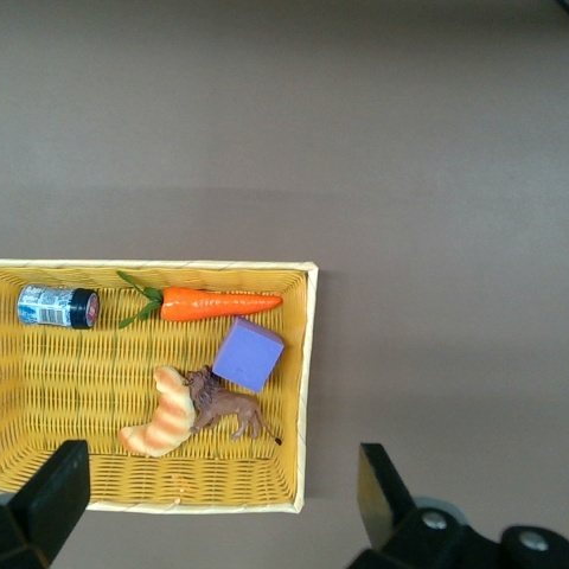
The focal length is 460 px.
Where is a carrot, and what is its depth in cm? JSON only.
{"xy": [183, 305], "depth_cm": 53.3}
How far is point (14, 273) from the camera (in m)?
0.519
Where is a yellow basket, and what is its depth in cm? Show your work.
Location: (49, 384)
Opposite edges: (140, 511), (141, 261)
Size in the image = sqrt((141 - 140)**2 + (511 - 261)**2) = 250 px
Actual size ~ 29.1 cm
Depth = focal length * actual size / size in the image = 460 * 29.1 / 250 = 53.5 cm
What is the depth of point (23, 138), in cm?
55.3
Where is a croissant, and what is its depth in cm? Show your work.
Location: (157, 438)
Opposite edges: (142, 454), (183, 384)
Size in the image = sqrt((183 - 142)**2 + (454 - 384)**2) = 81 px
Actual size ~ 10.1 cm
Depth = focal length * actual size / size in the image = 460 * 10.1 / 81 = 57.4 cm
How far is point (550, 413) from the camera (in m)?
0.583
